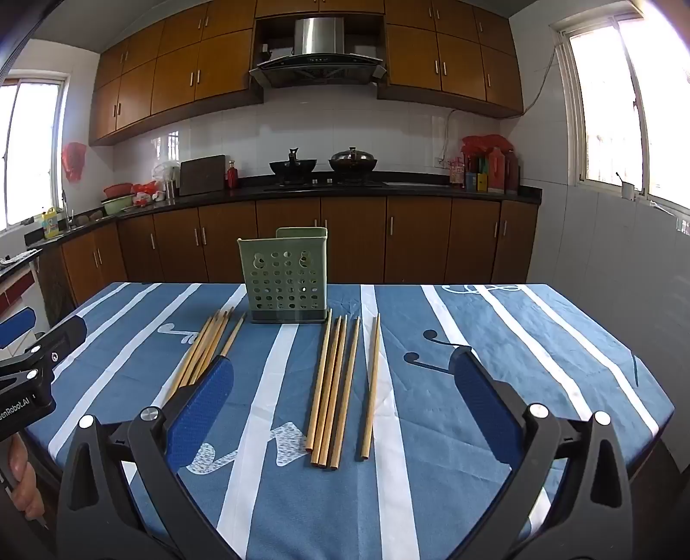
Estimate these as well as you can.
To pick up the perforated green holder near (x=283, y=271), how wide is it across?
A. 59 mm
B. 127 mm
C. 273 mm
B
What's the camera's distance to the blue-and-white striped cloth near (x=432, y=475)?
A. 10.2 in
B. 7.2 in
B
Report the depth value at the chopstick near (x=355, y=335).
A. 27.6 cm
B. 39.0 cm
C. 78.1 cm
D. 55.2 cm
B
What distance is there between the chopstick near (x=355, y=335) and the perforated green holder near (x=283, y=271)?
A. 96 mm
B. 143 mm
B
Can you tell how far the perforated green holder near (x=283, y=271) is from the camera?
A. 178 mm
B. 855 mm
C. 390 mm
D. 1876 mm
C
